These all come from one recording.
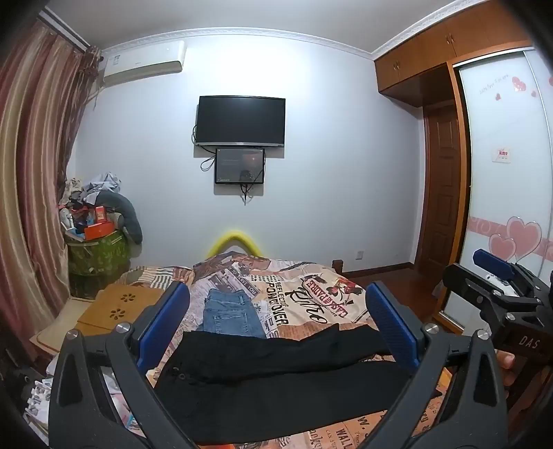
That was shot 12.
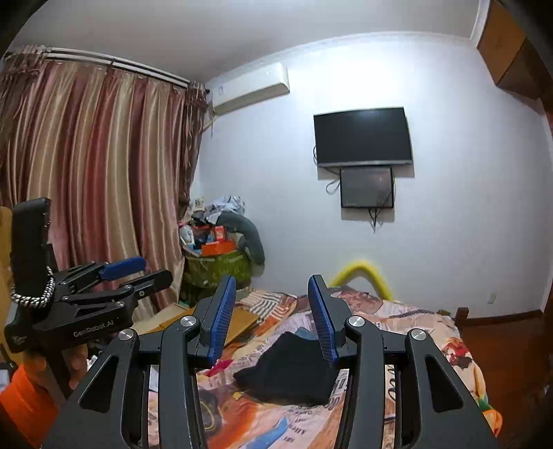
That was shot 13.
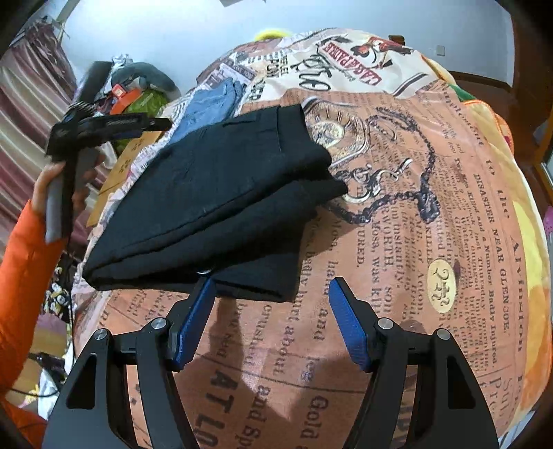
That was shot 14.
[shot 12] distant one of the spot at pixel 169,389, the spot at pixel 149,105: the spot at pixel 149,105
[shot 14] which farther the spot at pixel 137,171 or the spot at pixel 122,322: the spot at pixel 137,171
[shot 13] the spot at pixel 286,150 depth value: 6 feet
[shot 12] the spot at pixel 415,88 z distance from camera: 5 feet
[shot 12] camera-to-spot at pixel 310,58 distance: 5 feet
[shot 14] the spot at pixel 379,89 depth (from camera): 1 foot
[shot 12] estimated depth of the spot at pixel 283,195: 6 feet
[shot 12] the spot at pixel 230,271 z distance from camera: 3 feet
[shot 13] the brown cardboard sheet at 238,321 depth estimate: 3 feet
